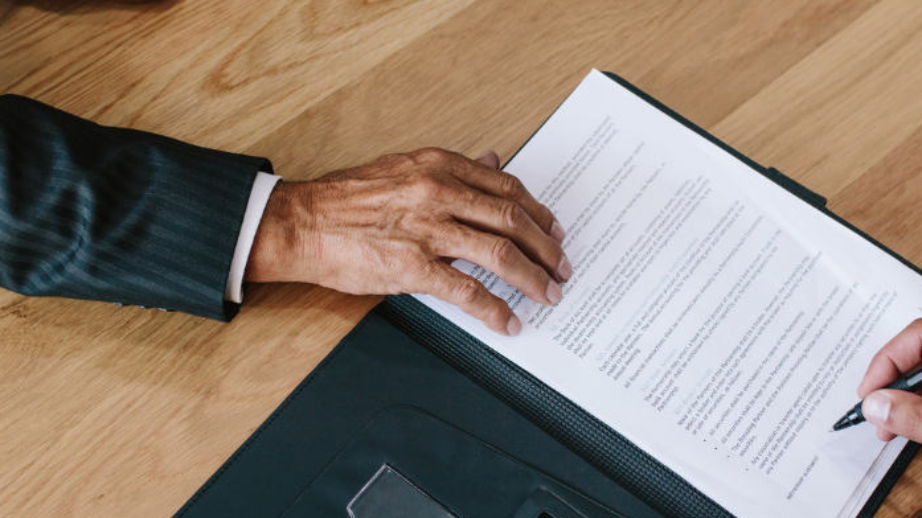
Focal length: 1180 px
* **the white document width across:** 17.3 cm.
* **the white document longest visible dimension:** 28.1 cm.
